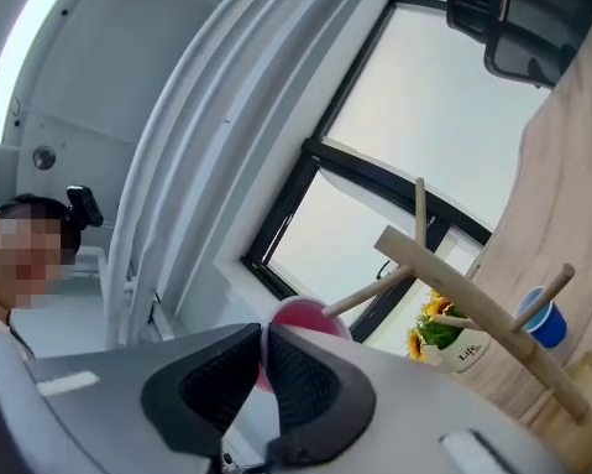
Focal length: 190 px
How far does the spot at pixel (139, 340) lie from the point of view of this shot? Roughly is fine.
45in
In this picture, how far from the camera is the spot at pixel (203, 149)? Roughly is fine.
32in
I need to know which is nearer the camera, the spot at pixel (216, 262) or the spot at pixel (398, 187).
The spot at pixel (398, 187)
depth of the spot at pixel (150, 77)
Roughly is fine.
41in
Tell me how far it is between the spot at pixel (308, 126) and the spot at pixel (203, 149). Roughly is fine.
26in
Camera-to-spot at pixel (308, 126) range? Roughly is fine.
42in
Where along the depth axis is the spot at pixel (100, 240), counting from the camera? Roughly is fine.
53in
For the log: distance between the spot at pixel (150, 77) and the spot at pixel (216, 262)? Roughly is fine.
71in
